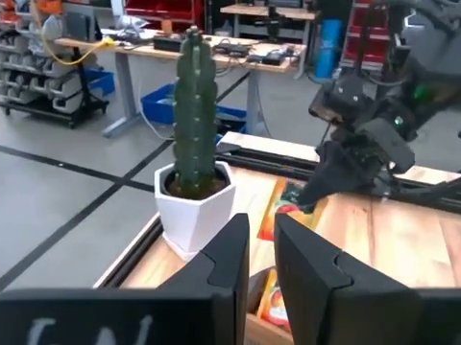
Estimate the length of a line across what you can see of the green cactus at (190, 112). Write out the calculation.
True span ≈ 5.7 cm
Edges: (173, 112), (215, 113)
Span in pixels = sqrt((215 - 173)^2 + (113 - 112)^2) = 42 px
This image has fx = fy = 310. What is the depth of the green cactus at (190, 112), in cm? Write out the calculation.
Distance = focal length * true span / span in pixels = 310 * 5.7 / 42 = 42.1 cm
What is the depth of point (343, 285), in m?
0.06
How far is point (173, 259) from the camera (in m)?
0.55
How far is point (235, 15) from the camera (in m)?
4.25
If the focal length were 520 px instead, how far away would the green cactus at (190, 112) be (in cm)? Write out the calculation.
Distance = focal length * true span / span in pixels = 520 * 5.7 / 42 = 70.6 cm
